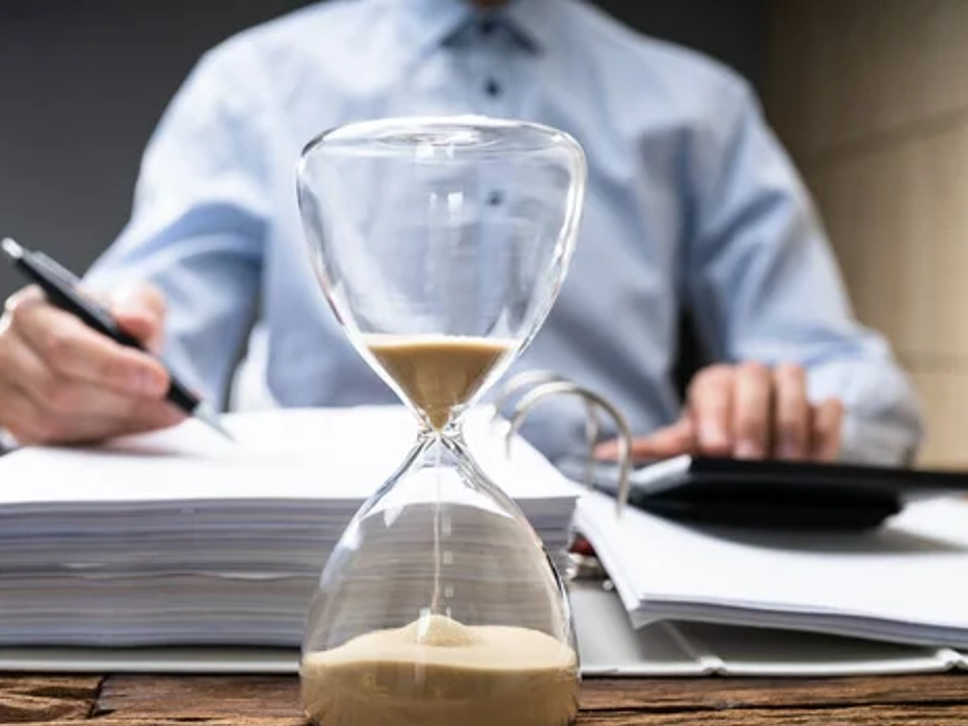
Query: What depth would a depth sensor at the camera report for the hourglass at 441,524? I need it in mm. Digits only.
Result: 503
Query: Which is farther away in this picture, the stack of paper at 170,533 or the pen at 99,320?
Result: pen
